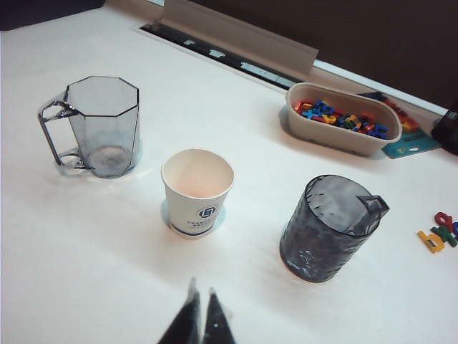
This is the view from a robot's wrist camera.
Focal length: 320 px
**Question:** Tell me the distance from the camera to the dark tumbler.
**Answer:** 29.8cm

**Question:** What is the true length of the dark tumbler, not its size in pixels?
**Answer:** 12.0cm

